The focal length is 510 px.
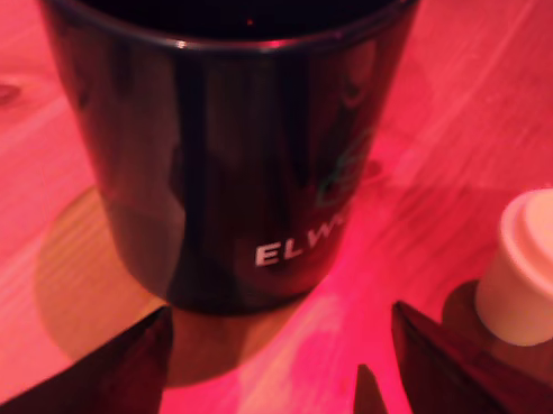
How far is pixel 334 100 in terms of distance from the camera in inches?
3.68

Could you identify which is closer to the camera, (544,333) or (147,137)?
(147,137)

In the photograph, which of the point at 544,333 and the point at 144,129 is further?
the point at 544,333

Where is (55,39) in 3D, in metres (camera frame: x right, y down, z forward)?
(-0.040, -0.030, 0.091)

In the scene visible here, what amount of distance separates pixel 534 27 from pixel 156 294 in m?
0.248

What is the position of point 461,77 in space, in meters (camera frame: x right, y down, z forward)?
(0.088, -0.062, 0.249)

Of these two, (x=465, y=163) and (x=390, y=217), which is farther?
(x=465, y=163)

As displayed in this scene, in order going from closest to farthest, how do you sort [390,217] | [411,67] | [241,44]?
[241,44], [390,217], [411,67]

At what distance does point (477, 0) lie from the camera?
29.8 cm

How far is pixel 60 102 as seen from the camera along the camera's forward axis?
222 millimetres

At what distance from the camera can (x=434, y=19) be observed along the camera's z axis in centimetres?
28.3

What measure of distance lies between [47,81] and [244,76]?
183mm

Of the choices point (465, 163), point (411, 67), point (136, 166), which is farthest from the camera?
point (411, 67)

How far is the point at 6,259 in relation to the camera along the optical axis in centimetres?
16.9

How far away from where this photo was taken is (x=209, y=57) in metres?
0.079

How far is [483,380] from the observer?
0.091 metres

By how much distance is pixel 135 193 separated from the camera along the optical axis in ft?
0.369

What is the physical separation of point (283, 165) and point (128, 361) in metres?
0.050

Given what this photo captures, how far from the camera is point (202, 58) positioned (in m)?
0.079

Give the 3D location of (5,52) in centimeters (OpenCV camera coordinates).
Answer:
(-13.2, -7.6, 24.5)

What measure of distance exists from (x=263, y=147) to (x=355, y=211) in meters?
0.101

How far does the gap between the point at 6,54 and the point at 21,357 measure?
0.163m

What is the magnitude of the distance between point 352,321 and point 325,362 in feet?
0.055
